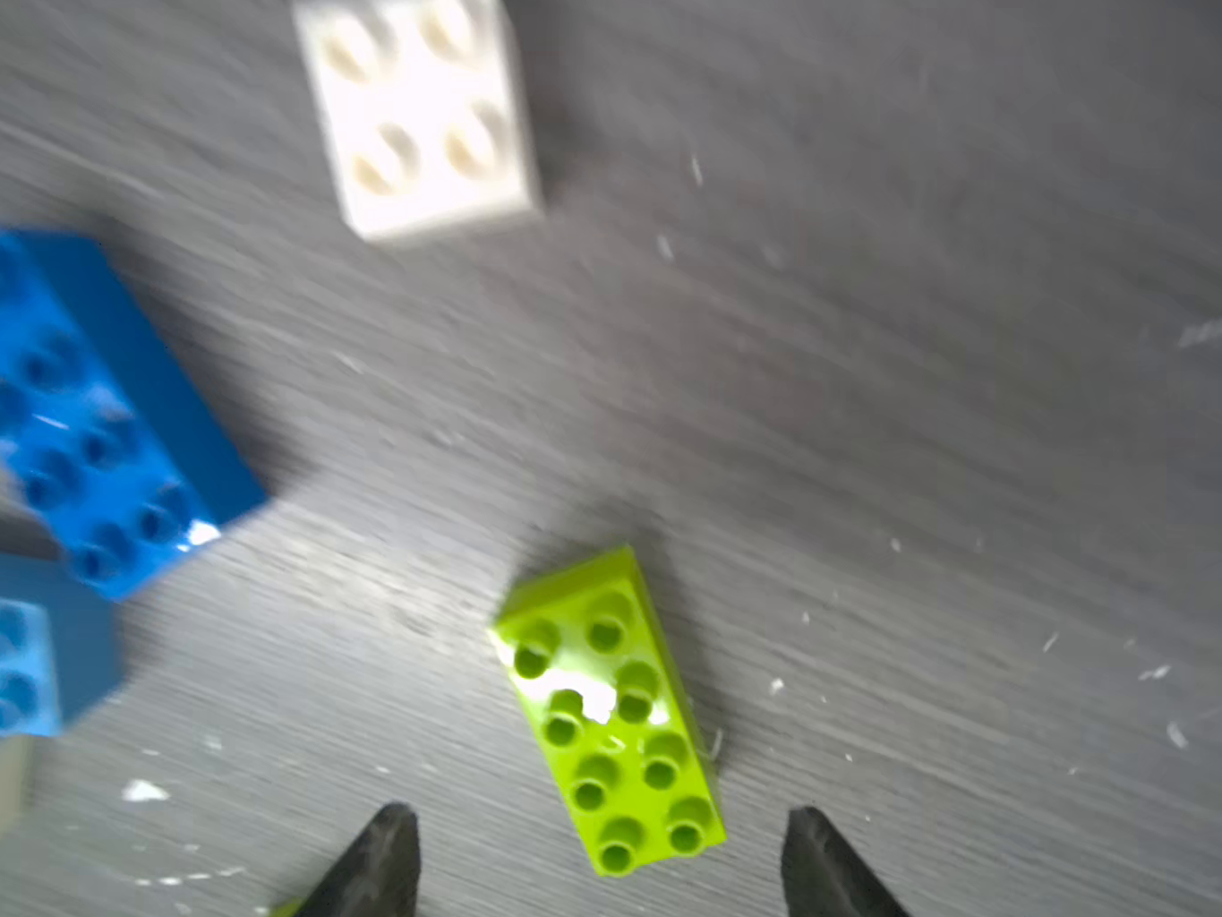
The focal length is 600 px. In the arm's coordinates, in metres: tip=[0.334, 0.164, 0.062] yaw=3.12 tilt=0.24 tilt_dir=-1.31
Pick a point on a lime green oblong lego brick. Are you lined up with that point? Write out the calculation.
Lime green oblong lego brick: pixel (582, 647)
Going straight down, the gripper lands at: (666, 719)
Gap right in the picture ≈ -0.017 m
Gap up in the picture ≈ 0.015 m
Picture right, in the arm's axes = (cos(yaw), sin(yaw)) = (cos(3.12), sin(3.12)) = (-1.000, 0.022)
Picture up, in the arm's axes = (-sin(yaw), cos(yaw)) = (-0.022, -1.000)
Move = gap right * picture right + gap up * picture up = -0.017 * (-1.000, 0.022) + 0.015 * (-0.022, -1.000) = (0.017, -0.015) m
Target = tip + move = (0.334, 0.164) + (0.017, -0.015) = (0.351, 0.149) m
Distance to move = sqrt(0.017^2 + (-0.015)^2) = 0.023 m
Lined up (within 0.02 m)? 0.023 >= 0.02, so no
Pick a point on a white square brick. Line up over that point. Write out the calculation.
White square brick: pixel (409, 46)
Going straight down, the gripper lands at: (666, 719)
Gap right in the picture ≈ -0.043 m
Gap up in the picture ≈ 0.114 m
Picture right, in the arm's axes = (cos(yaw), sin(yaw)) = (cos(3.12), sin(3.12)) = (-1.000, 0.022)
Picture up, in the arm's axes = (-sin(yaw), cos(yaw)) = (-0.022, -1.000)
Move = gap right * picture right + gap up * picture up = -0.043 * (-1.000, 0.022) + 0.114 * (-0.022, -1.000) = (0.040, -0.115) m
Target = tip + move = (0.334, 0.164) + (0.040, -0.115) = (0.374, 0.049) m
Distance to move = sqrt(0.040^2 + (-0.115)^2) = 0.122 m
Lined up before the move (within 0.02 m)? 0.122 >= 0.02, so no
